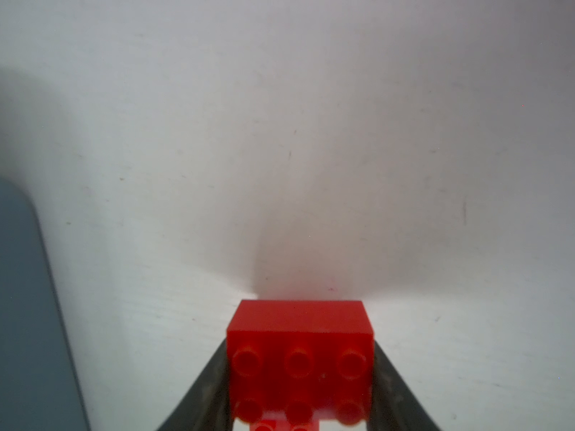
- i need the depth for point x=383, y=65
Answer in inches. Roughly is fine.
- Around 3 inches
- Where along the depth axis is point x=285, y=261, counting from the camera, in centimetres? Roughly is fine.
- Around 11 centimetres
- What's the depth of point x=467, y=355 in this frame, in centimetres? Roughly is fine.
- Around 11 centimetres
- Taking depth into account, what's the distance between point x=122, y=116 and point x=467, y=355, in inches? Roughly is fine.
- Around 7 inches
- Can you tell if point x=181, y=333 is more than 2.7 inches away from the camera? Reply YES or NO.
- YES
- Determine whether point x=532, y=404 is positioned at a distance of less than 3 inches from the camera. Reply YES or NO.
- NO
